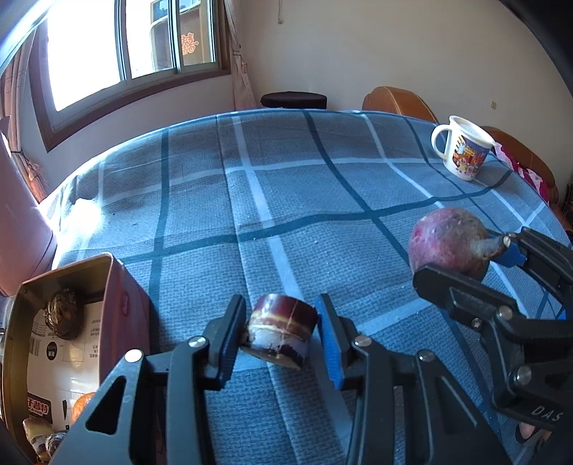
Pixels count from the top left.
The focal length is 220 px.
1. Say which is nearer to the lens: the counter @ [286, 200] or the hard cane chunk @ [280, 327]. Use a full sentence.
Comparing the counter @ [286, 200] with the hard cane chunk @ [280, 327], the nearer to the camera is the hard cane chunk.
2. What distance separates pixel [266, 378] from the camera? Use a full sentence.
From the lens, pixel [266, 378] is about 0.107 m away.
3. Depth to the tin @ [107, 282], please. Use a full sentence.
The image puts the tin @ [107, 282] at a depth of 0.093 m.
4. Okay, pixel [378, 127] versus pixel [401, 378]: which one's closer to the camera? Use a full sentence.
Measured from the camera, the closer of pixel [378, 127] and pixel [401, 378] is pixel [401, 378].
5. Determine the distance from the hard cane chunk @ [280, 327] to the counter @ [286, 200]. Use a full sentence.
The hard cane chunk @ [280, 327] and the counter @ [286, 200] sit about 0.143 m from each other.
